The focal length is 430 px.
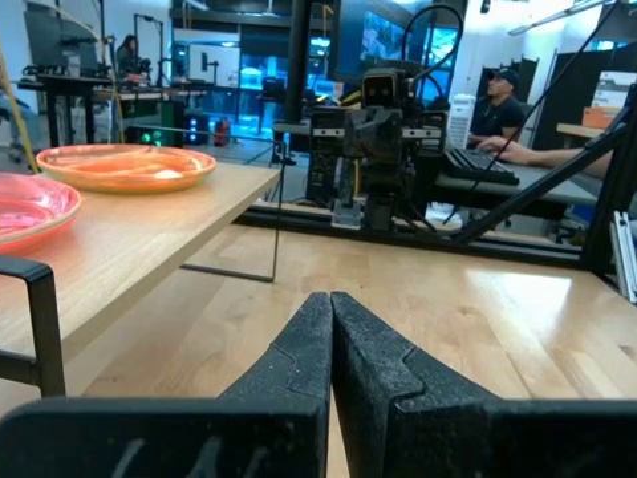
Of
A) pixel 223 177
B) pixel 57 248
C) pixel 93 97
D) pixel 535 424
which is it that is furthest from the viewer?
pixel 93 97

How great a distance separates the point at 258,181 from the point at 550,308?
42.5 cm

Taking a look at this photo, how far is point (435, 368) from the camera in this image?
0.067 m

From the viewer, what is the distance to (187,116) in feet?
16.970

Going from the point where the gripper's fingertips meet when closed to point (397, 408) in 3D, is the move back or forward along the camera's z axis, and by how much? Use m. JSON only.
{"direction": "back", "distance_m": 0.053}

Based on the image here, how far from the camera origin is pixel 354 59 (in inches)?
41.16

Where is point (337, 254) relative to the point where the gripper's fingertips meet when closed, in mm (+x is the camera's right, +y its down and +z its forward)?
(26, 4, 581)

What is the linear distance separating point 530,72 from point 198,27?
151.39 inches

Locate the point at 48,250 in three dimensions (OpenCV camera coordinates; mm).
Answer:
(-144, 6, 218)

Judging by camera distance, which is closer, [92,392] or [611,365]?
[92,392]

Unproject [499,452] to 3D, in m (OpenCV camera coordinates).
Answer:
(0.015, 0.017, 0.036)

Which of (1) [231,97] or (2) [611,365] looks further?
(1) [231,97]

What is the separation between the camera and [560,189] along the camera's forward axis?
0.981 m

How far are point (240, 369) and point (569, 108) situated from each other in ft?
12.209

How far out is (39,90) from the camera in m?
3.610

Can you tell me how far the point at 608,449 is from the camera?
0.036 m

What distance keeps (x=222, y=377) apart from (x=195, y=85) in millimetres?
5256

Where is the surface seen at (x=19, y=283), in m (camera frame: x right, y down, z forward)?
(-0.132, 0.020, 0.180)

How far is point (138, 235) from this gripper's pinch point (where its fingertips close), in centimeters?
18.6

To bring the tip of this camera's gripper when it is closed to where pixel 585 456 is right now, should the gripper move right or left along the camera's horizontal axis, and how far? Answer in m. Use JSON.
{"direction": "right", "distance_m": 0.019}

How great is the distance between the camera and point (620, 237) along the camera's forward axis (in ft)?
2.300

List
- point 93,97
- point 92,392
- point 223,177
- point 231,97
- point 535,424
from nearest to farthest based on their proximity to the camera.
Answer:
1. point 535,424
2. point 92,392
3. point 223,177
4. point 93,97
5. point 231,97

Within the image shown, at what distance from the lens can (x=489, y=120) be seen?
3.469 metres

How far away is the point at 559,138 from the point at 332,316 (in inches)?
149.54

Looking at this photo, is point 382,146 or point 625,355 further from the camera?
point 382,146

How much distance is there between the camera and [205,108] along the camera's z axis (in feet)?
17.055

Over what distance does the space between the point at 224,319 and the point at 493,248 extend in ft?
1.651
